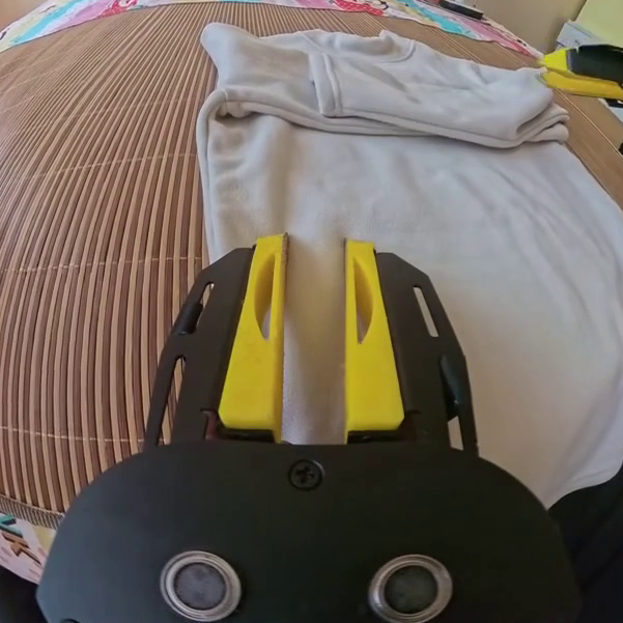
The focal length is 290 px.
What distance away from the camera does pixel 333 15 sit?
1.685ft

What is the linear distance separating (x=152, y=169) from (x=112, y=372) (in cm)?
18.0

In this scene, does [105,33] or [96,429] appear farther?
[105,33]

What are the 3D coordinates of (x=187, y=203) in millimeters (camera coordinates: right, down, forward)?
(-103, -84, 214)

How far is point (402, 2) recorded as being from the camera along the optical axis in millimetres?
735

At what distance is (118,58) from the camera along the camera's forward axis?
0.306 m

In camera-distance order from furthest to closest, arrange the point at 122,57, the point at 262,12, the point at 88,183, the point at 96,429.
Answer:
the point at 262,12, the point at 122,57, the point at 88,183, the point at 96,429

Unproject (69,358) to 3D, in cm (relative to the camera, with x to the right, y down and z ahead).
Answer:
(-15.7, 3.9, 15.6)

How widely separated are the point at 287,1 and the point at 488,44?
2.454 ft

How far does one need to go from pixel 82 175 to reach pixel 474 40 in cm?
117.4

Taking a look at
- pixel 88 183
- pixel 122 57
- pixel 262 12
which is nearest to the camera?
pixel 88 183

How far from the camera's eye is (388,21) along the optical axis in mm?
556

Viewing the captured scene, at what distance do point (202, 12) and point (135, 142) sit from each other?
0.589m

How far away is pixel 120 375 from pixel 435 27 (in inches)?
47.04

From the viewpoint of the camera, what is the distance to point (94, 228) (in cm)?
19.3

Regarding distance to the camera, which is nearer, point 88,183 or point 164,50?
point 88,183

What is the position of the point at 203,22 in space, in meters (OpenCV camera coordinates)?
(-0.253, -0.614, 0.402)

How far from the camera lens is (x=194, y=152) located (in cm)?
23.7

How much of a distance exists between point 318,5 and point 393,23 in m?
0.239

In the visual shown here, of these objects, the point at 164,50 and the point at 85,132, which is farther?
the point at 164,50

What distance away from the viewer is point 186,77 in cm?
29.5

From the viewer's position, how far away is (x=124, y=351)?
165mm

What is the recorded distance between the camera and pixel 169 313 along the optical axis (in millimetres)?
179
